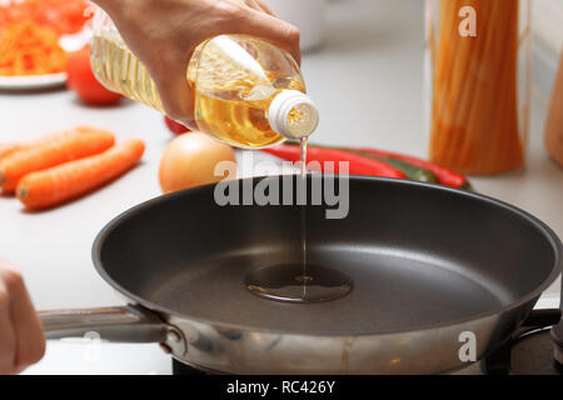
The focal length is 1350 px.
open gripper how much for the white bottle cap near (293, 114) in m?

0.032 metres wide.

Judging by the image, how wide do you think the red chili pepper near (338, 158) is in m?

I'd say 0.021 metres.

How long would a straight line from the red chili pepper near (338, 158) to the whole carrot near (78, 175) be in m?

roughly 0.239 metres

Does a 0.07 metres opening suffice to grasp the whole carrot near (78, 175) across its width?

Yes

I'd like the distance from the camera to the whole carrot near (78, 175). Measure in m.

Somewhere near 1.232 metres.

